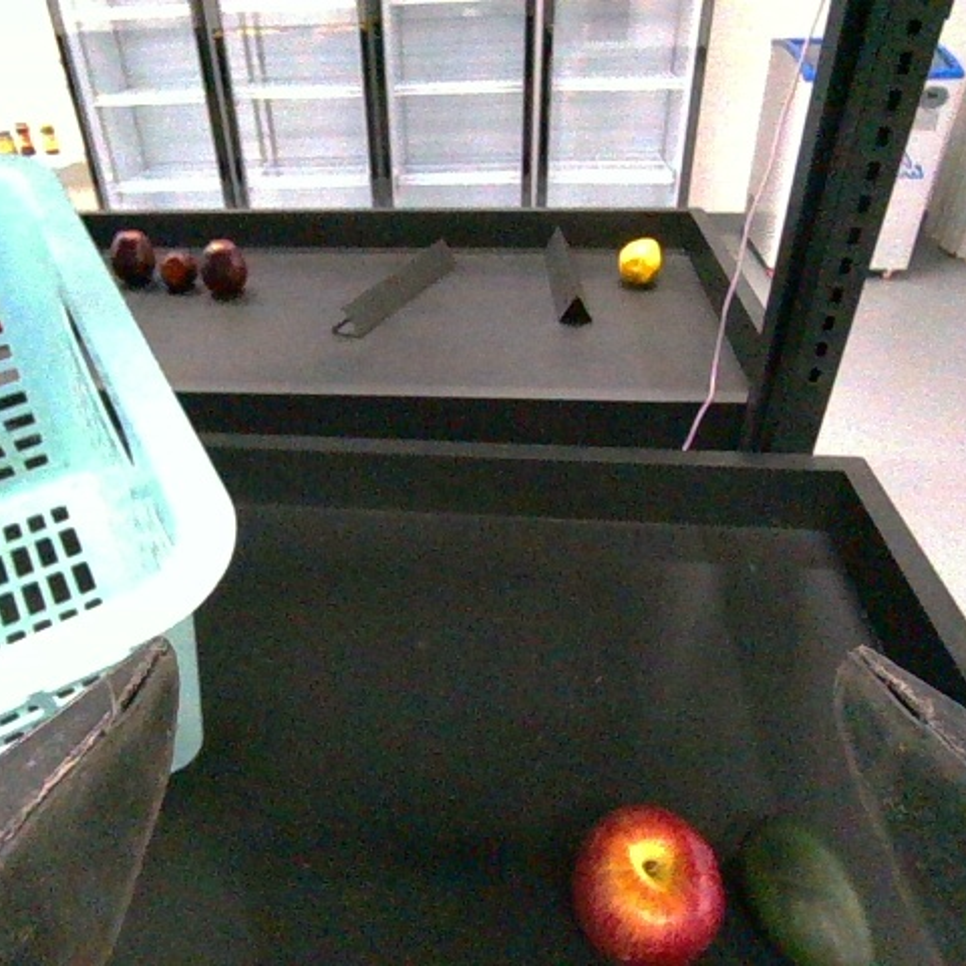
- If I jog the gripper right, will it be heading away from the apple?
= No.
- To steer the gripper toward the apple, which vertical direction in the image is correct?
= down
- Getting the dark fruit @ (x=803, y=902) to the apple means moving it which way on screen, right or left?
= left
